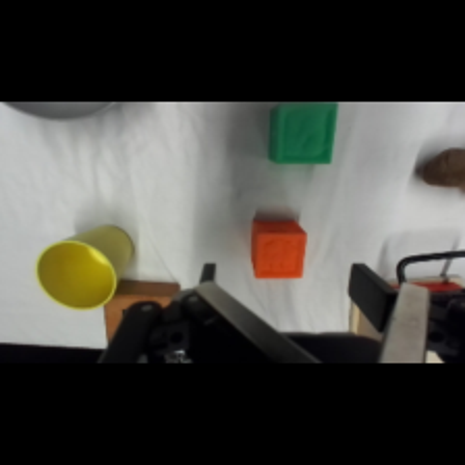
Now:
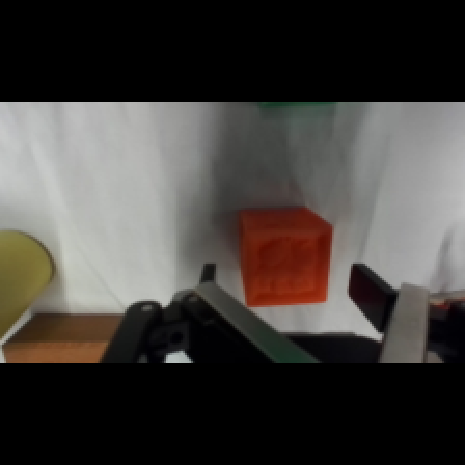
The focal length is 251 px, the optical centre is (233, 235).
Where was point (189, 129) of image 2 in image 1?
[226, 171]
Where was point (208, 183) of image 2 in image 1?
[234, 203]
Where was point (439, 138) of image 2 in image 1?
[377, 182]
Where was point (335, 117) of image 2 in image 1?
[313, 171]
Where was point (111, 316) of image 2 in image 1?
[164, 284]
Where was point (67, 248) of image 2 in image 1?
[143, 238]
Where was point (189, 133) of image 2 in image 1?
[225, 173]
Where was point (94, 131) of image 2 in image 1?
[169, 170]
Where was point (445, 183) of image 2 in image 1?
[382, 209]
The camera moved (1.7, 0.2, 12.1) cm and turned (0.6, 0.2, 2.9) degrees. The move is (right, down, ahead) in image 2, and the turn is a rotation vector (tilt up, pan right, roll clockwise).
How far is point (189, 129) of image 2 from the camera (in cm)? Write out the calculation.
Same point in image 1: (226, 171)
Lens distortion: small
Corrected for the turn = (226, 171) rotated by (-0.6, -0.2, -2.9) degrees = (222, 174)
Parallax in y = 174 − 129 = 45 px
Pixels from centre = 174 − 235 = -61 px
Depth = (focal length × move down − pixels from centre × move ahead) / parallax = (251 × 0.2 − (-61) × 12.1) / 45 = (50.2 − (-738.1)) / 45 = 788.3 / 45 = 17.5 cm
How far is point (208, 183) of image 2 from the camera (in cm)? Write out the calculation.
Same point in image 1: (234, 203)
Lens distortion: small
Corrected for the turn = (234, 203) rotated by (-0.6, -0.2, -2.9) degrees = (232, 206)
Parallax in x = 232 − 208 = 24 px
Pixels from centre = 232 − 233 = -1 px
Depth = (focal length × move right − pixels from centre × move ahead) / parallax = (251 × 1.7 − (-1) × 12.1) / 24 = (426.7 − (-12.1)) / 24 = 438.8 / 24 = 18.3 cm
